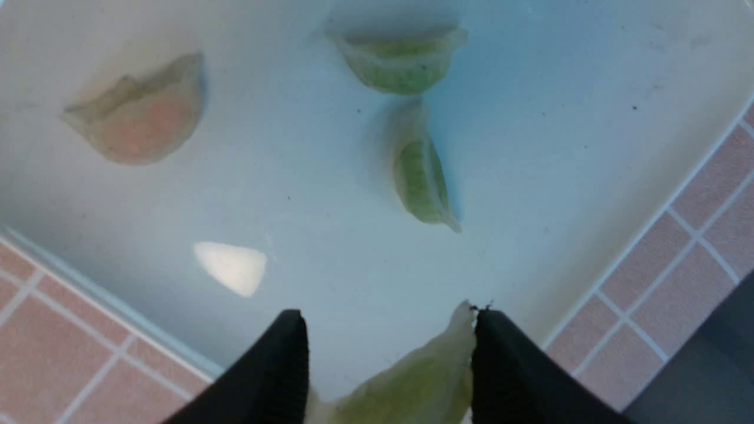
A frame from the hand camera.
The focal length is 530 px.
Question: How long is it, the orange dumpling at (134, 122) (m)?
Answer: About 0.041 metres.

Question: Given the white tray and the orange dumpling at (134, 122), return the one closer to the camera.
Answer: The orange dumpling.

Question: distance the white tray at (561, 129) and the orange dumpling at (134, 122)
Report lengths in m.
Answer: About 0.159 metres.

